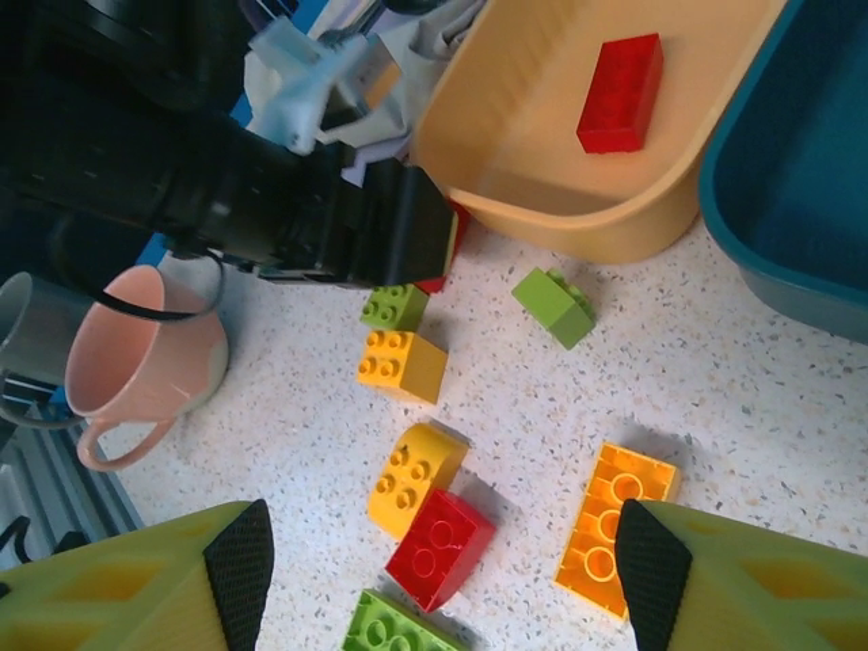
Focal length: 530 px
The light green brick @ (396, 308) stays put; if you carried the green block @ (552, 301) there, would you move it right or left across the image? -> Left
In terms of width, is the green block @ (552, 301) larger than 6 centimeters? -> Nope
